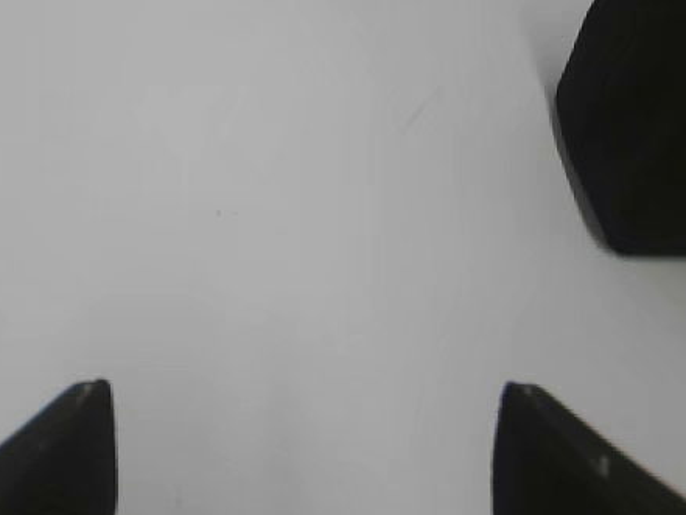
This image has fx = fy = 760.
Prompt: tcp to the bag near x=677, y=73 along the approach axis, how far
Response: For the fingertips to be even with the bag near x=677, y=73, the arm must advance 0.276 meters.

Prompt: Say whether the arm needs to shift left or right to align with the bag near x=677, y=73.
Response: In the photo, the bag near x=677, y=73 is found to the right of the gripper.

